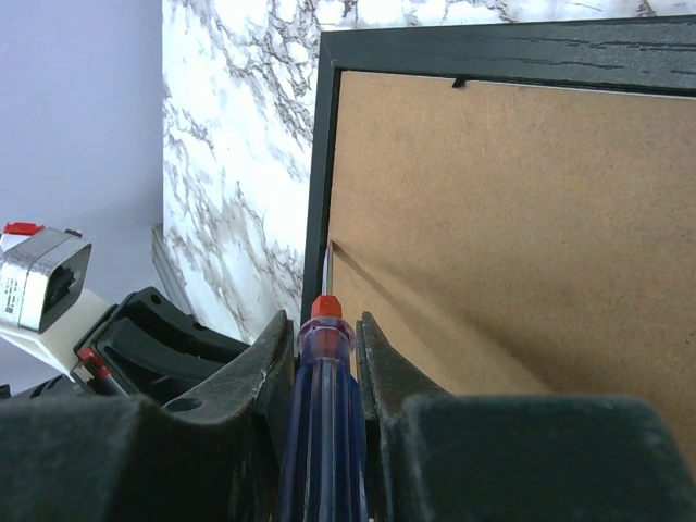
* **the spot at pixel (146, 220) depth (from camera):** 0.647 meters
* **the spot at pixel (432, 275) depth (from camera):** 0.173 meters
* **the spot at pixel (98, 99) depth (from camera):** 0.519 meters
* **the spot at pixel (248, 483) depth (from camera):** 0.057 meters
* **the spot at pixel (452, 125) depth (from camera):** 0.154 meters
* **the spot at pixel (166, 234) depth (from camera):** 0.598 meters
